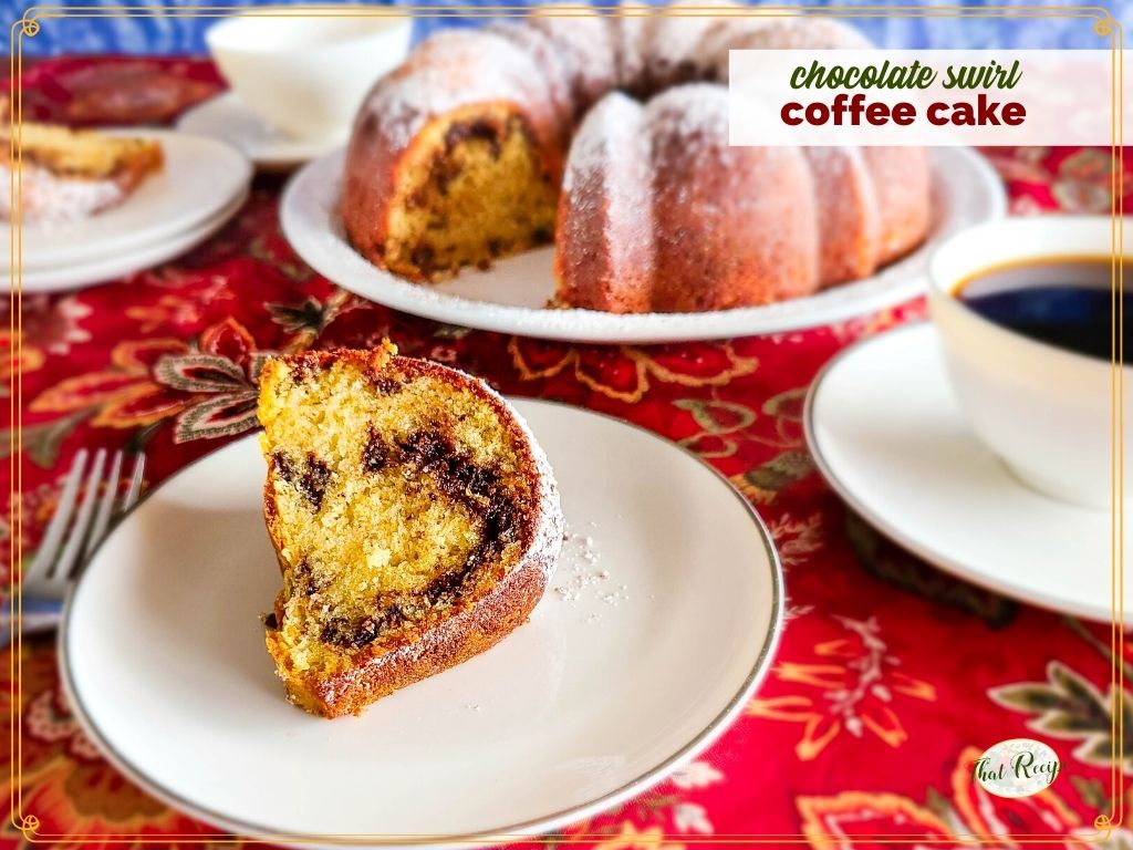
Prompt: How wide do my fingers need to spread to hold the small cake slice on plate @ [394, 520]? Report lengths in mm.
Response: 84 millimeters wide.

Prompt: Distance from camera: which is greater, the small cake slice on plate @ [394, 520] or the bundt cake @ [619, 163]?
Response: The bundt cake lies farther out.

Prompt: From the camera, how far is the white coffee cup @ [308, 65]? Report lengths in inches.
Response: Approximately 29.7 inches.

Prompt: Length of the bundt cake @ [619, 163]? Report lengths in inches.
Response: 9.4 inches or so.

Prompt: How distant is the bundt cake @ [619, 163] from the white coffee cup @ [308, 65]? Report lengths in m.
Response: They're about 0.214 meters apart.

